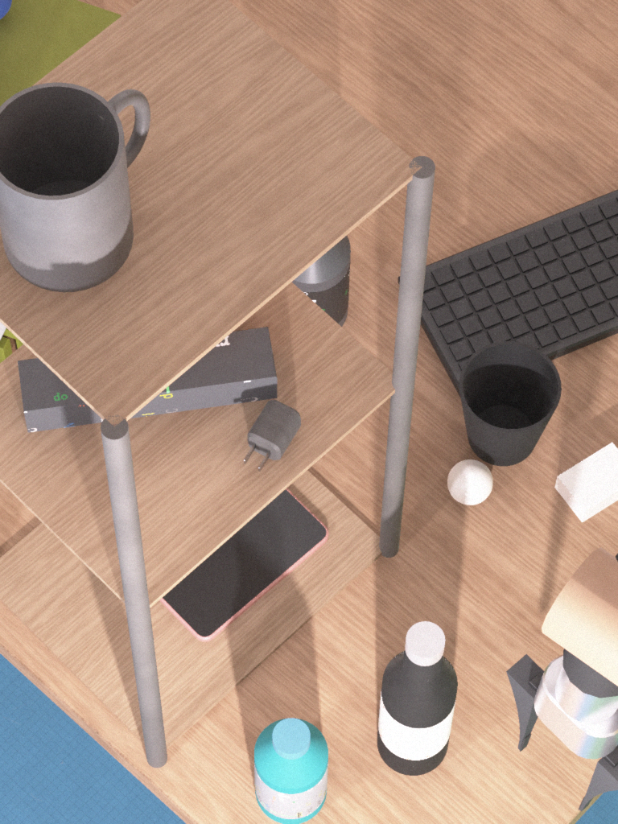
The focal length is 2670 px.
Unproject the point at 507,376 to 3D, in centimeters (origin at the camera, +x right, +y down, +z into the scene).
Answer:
(17.4, -3.1, 234.1)

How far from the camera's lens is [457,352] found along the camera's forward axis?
238.5 cm

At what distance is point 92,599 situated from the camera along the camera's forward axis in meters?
2.288

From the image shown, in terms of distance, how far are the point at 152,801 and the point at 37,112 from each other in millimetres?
1649

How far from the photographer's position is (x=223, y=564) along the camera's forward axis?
2295 mm

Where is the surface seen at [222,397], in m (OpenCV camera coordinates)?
(-0.065, -0.011, 2.012)

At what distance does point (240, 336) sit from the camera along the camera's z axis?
2.012m

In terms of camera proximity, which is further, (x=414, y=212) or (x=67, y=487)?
(x=67, y=487)

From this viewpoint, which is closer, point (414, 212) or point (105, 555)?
point (414, 212)

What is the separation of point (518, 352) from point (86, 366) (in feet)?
2.295

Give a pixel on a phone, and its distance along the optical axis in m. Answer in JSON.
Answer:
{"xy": [246, 566], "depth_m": 2.294}

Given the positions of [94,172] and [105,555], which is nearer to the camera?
[94,172]

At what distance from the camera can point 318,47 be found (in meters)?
2.551

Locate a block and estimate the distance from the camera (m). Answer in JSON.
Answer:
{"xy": [591, 483], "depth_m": 2.321}

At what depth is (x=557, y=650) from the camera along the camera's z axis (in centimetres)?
227.7

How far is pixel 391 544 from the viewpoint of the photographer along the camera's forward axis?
2288mm

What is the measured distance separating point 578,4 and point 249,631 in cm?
72.4

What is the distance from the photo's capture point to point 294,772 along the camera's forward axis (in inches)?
83.26

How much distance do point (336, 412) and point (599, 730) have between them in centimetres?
30.9
